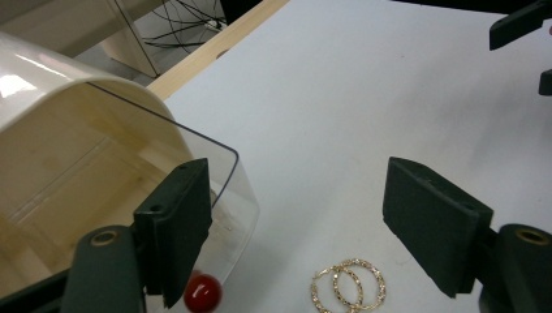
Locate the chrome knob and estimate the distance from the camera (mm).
I can't spot any chrome knob.

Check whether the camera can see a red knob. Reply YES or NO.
YES

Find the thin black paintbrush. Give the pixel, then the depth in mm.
I don't see a thin black paintbrush.

